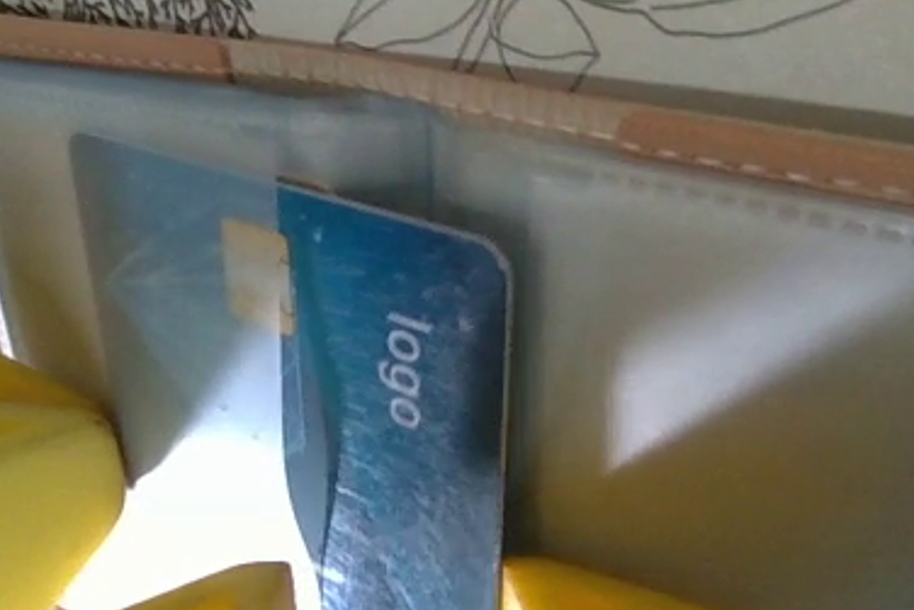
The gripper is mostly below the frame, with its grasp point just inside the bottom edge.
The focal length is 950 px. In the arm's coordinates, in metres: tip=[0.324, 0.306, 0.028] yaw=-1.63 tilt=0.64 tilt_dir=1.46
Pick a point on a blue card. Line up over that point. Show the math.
Blue card: pixel (392, 368)
Where the gripper would land: (413, 585)
Offset right in the image ≈ -0.002 m
Offset up in the image ≈ 0.025 m
Image right, in the arm's axes = (cos(yaw), sin(yaw)) = (cos(-1.63), sin(-1.63)) = (-0.059, -0.998)
Image up, in the arm's axes = (-sin(yaw), cos(yaw)) = (0.998, -0.059)
Move = offset right × image right + offset up × image up = -0.002 × (-0.059, -0.998) + 0.025 × (0.998, -0.059) = (0.025, 0.001) m
New position = tip + move = (0.324, 0.306) + (0.025, 0.001) = (0.349, 0.307) m
Length of the move = √(0.025² + 0.001²) = 0.025 m
Lined up before the move (within 0.02 m)? 0.025 ≥ 0.02, so no
